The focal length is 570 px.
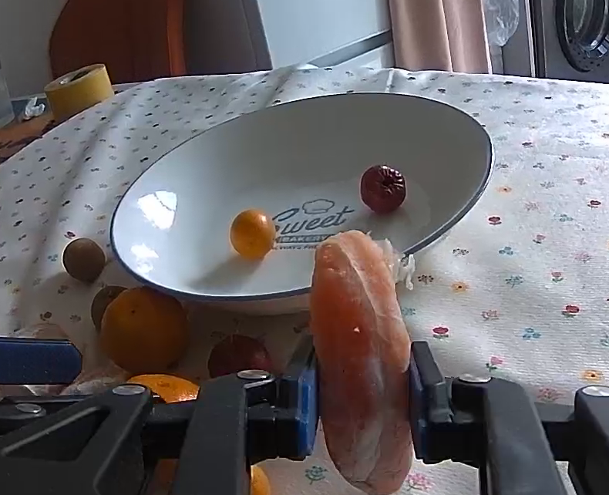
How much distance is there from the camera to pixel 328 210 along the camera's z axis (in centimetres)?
32.5

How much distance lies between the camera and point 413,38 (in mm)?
1222

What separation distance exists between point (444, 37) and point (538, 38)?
19.27 inches

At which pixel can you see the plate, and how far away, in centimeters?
(199, 206), 34.4 centimeters

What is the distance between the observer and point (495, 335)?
8.84 inches

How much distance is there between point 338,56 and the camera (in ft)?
3.83

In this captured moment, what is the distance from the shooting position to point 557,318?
0.729 ft

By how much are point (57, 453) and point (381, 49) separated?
126.0 centimetres

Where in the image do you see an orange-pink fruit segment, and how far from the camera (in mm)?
(361, 314), 124 mm

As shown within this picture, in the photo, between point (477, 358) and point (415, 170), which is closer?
point (477, 358)

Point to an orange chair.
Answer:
[122, 13]

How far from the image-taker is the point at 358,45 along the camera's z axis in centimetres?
118.8

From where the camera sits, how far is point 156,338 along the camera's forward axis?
23.9 centimetres

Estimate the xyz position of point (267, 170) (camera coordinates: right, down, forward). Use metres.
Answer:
(-0.024, -0.049, 0.367)

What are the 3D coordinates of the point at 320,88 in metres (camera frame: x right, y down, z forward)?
(0.013, -0.140, 0.494)

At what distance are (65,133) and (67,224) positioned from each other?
0.731 ft

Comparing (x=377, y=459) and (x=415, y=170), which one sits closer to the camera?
(x=377, y=459)

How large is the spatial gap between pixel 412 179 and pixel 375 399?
0.22 m

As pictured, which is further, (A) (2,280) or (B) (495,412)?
(A) (2,280)

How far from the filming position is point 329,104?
376mm
